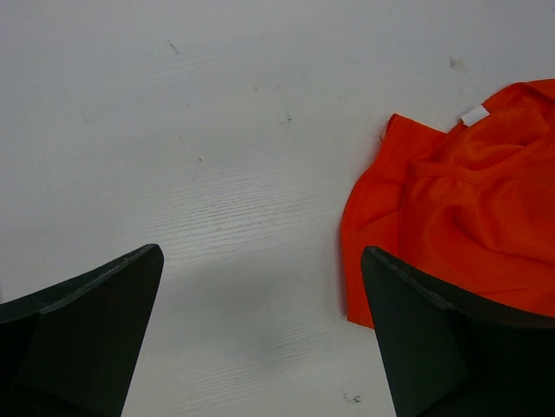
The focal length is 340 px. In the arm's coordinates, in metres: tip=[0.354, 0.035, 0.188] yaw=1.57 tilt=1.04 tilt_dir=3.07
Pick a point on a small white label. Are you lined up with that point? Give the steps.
Small white label: at (479, 113)
Spot straight below the gripper: (247, 259)
Gap right in the image ≈ 0.237 m
Gap up in the image ≈ 0.149 m
Image right, in the arm's axes = (cos(yaw), sin(yaw)) = (cos(1.57), sin(1.57)) = (0.001, 1.000)
Image up, in the arm's axes = (-sin(yaw), cos(yaw)) = (-1.000, 0.001)
Move = gap right · image right + gap up · image up = 0.237 · (0.001, 1.000) + 0.149 · (-1.000, 0.001) = (-0.149, 0.237) m
Target = tip + move = (0.354, 0.035) + (-0.149, 0.237) = (0.205, 0.272) m
Distance to move = √((-0.149)² + 0.237²) = 0.280 m
Lined up (within 0.02 m)? 0.280 ≥ 0.02, so no
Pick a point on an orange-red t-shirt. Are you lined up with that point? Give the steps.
Orange-red t-shirt: at (457, 201)
Spot straight below the gripper: (247, 259)
Gap right in the image ≈ 0.180 m
Gap up in the image ≈ 0.049 m
Image right, in the arm's axes = (cos(yaw), sin(yaw)) = (cos(1.57), sin(1.57)) = (0.001, 1.000)
Image up, in the arm's axes = (-sin(yaw), cos(yaw)) = (-1.000, 0.001)
Move = gap right · image right + gap up · image up = 0.180 · (0.001, 1.000) + 0.049 · (-1.000, 0.001) = (-0.049, 0.180) m
Target = tip + move = (0.354, 0.035) + (-0.049, 0.180) = (0.305, 0.215) m
Distance to move = √((-0.049)² + 0.180²) = 0.187 m
Lined up (within 0.02 m)? 0.187 ≥ 0.02, so no
